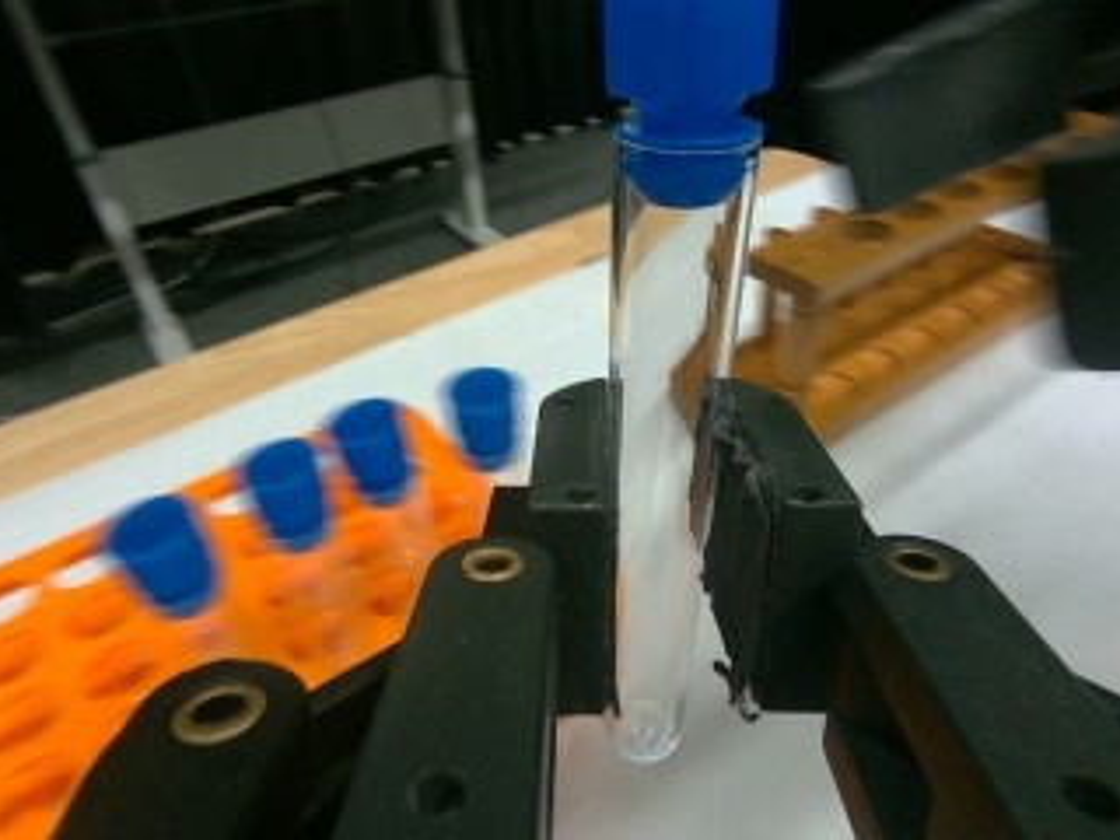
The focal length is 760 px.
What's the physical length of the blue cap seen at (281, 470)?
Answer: 0.8 inches
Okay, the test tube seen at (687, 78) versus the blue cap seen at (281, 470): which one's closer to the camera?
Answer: the test tube
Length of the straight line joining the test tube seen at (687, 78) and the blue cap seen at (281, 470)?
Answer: 4.5 inches
